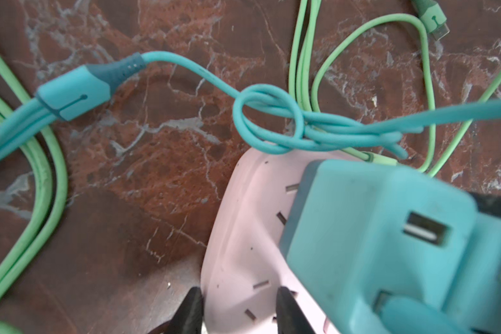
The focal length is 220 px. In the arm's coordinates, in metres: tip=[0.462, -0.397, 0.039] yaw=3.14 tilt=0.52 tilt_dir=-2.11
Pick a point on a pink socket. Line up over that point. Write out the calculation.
Pink socket: at (242, 253)
Going straight down, the gripper lands at: (237, 302)
Offset right in the image: about 0.002 m
Offset up in the image: about 0.021 m
Image right, in the arm's axes = (cos(yaw), sin(yaw)) = (cos(3.14), sin(3.14)) = (-1.000, 0.002)
Image up, in the arm's axes = (-sin(yaw), cos(yaw)) = (-0.002, -1.000)
Move = offset right * image right + offset up * image up = 0.002 * (-1.000, 0.002) + 0.021 * (-0.002, -1.000) = (-0.002, -0.021) m
New position = tip + move = (0.462, -0.397) + (-0.002, -0.021) = (0.460, -0.418) m
Distance to move = sqrt((-0.002)^2 + (-0.021)^2) = 0.021 m
Lined up before the move (within 0.02 m)? 0.021 >= 0.02, so no
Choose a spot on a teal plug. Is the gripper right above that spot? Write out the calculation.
Teal plug: at (383, 253)
Going straight down, the gripper lands at: (237, 302)
Offset right in the image: about 0.020 m
Offset up in the image: about 0.036 m
Image right, in the arm's axes = (cos(yaw), sin(yaw)) = (cos(3.14), sin(3.14)) = (-1.000, 0.002)
Image up, in the arm's axes = (-sin(yaw), cos(yaw)) = (-0.002, -1.000)
Move = offset right * image right + offset up * image up = 0.020 * (-1.000, 0.002) + 0.036 * (-0.002, -1.000) = (-0.020, -0.036) m
New position = tip + move = (0.462, -0.397) + (-0.020, -0.036) = (0.442, -0.433) m
Distance to move = sqrt((-0.020)^2 + (-0.036)^2) = 0.041 m
Lined up (within 0.02 m)? 0.041 >= 0.02, so no
